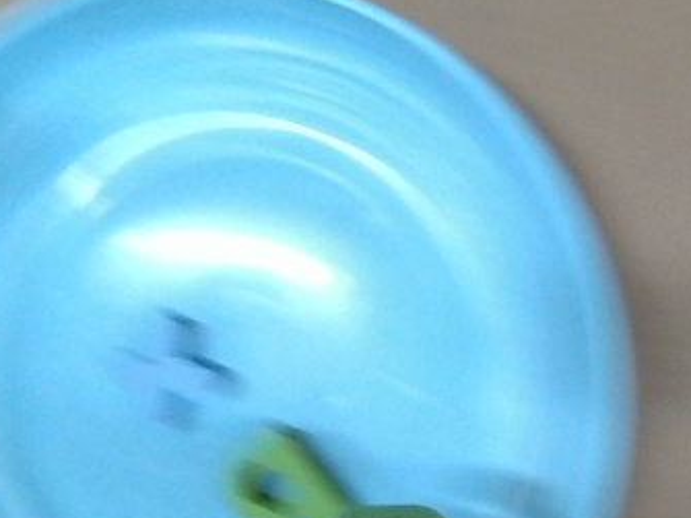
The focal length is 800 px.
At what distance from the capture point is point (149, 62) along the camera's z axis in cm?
20.9

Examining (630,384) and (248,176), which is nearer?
(630,384)

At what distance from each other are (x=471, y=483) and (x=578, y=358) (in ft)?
0.14

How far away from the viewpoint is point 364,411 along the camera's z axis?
8.05 inches

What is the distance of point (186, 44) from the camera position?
206mm

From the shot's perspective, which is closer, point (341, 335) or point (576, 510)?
point (576, 510)

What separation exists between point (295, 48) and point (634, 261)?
98 mm

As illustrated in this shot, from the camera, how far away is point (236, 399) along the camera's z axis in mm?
212

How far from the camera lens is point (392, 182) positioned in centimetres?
20.1

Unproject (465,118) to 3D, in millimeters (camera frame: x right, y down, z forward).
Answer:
(28, -32, 185)

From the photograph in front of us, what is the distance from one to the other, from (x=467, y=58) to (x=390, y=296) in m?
0.06

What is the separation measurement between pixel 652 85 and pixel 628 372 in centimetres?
7.2

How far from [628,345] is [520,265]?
36 millimetres

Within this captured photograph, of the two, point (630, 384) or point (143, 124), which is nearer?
point (630, 384)

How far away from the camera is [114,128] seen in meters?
0.22

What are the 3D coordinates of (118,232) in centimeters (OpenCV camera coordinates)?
(-5.9, -0.7, 21.9)

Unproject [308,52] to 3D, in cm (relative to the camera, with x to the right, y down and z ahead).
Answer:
(-0.8, -4.9, 19.8)

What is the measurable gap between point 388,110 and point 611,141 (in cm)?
5.6

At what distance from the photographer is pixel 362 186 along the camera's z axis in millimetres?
204

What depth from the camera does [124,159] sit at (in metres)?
0.22

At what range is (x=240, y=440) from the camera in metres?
0.21
